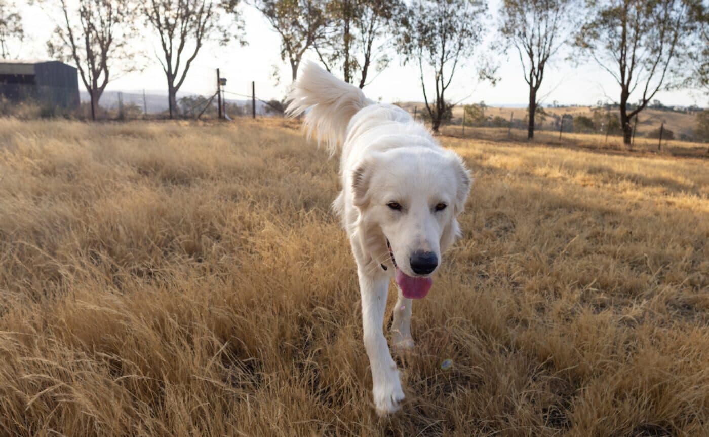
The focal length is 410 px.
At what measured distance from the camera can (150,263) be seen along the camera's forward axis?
10.00 ft

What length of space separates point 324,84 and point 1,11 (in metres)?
33.6

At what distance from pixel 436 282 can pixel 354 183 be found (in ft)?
3.96

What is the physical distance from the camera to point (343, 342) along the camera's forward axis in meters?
2.16

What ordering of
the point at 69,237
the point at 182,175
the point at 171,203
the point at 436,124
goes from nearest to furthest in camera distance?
the point at 69,237 → the point at 171,203 → the point at 182,175 → the point at 436,124

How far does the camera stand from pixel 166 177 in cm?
570

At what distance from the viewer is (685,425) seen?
1787 millimetres

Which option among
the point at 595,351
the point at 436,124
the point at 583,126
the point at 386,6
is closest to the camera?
the point at 595,351

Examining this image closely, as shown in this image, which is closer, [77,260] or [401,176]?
[401,176]

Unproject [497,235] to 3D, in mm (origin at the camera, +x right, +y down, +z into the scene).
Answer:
(1550, 184, 4391)

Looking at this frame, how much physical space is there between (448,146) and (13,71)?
23850mm

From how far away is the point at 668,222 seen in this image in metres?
4.92

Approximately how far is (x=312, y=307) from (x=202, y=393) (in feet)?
3.12

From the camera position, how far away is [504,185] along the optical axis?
20.4ft

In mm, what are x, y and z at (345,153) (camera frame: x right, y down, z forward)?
(-92, -633, 3971)

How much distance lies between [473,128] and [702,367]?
1242 inches

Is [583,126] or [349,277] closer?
[349,277]

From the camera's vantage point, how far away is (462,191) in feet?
7.47

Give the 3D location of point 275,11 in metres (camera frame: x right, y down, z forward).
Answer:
(-4.39, -11.49, 22.56)

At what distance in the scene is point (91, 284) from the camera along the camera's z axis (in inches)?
99.9

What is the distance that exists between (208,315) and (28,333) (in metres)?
0.83

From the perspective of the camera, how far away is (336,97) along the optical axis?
4.40 meters

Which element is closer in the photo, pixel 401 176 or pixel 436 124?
pixel 401 176
